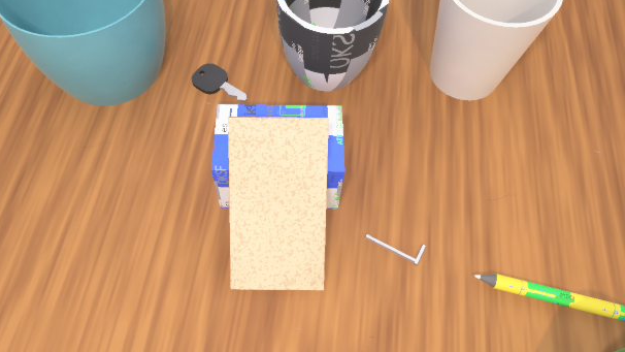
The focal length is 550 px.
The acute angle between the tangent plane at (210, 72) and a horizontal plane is 0 deg.
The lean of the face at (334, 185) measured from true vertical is 0 deg.
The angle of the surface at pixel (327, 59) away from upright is 4 deg.
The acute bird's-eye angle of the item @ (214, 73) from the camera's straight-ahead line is 60 deg.
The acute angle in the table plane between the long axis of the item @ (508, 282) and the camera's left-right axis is 14 deg.
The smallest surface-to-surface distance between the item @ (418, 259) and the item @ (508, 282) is 3 cm.
